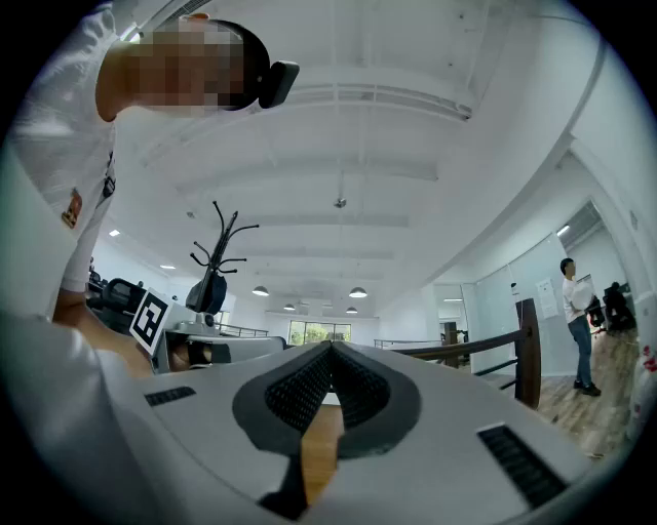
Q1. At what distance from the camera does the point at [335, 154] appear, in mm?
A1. 2439 millimetres

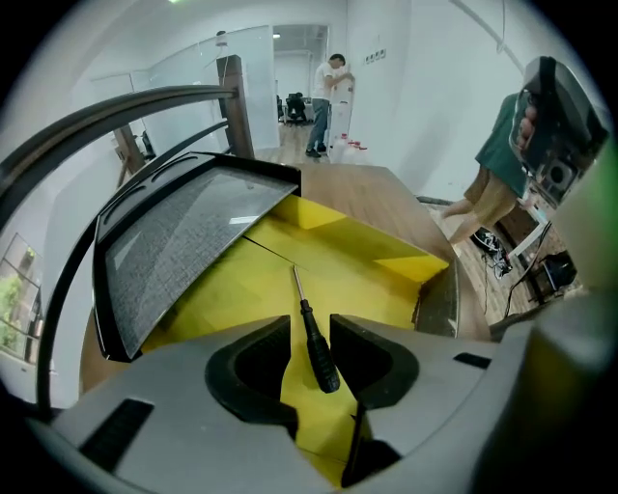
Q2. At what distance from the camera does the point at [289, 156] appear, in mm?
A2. 2542 millimetres

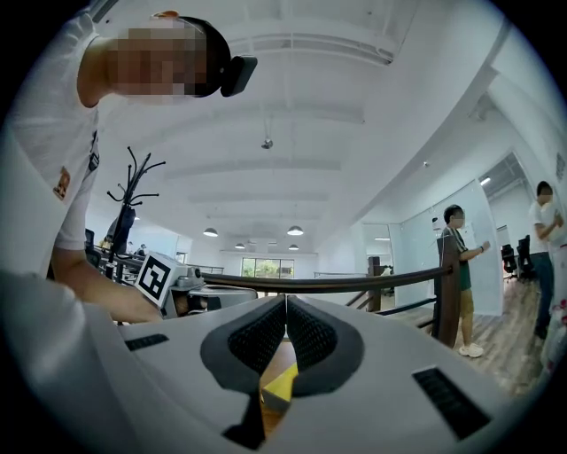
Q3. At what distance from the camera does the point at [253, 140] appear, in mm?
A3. 2806 millimetres

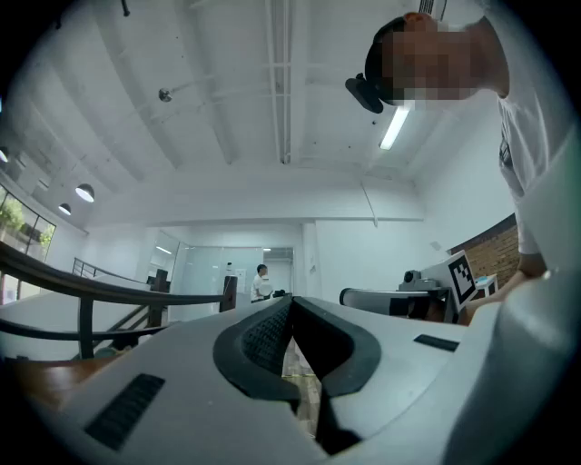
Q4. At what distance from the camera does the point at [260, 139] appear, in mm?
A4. 2533 millimetres

